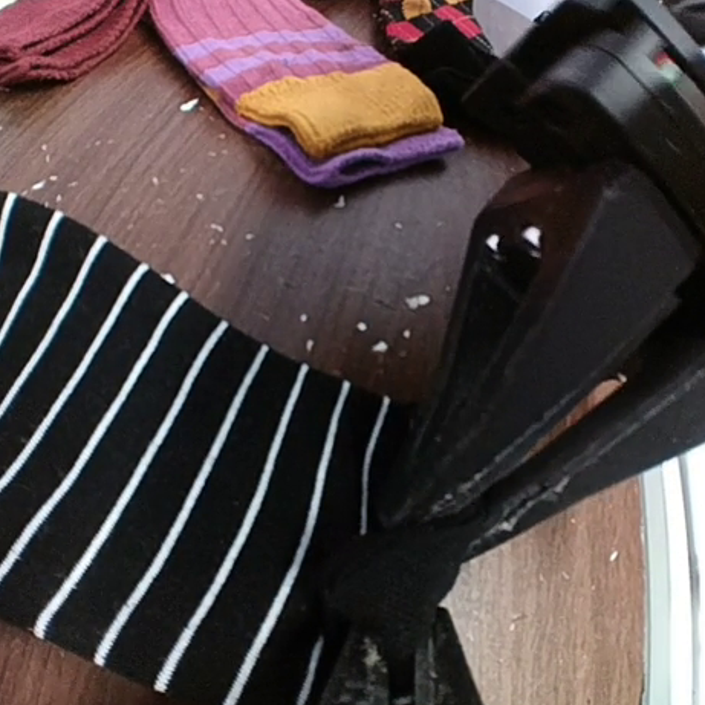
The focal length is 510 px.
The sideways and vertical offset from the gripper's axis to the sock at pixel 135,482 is 5 cm to the left and 3 cm up.
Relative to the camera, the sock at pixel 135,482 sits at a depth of 9 cm.
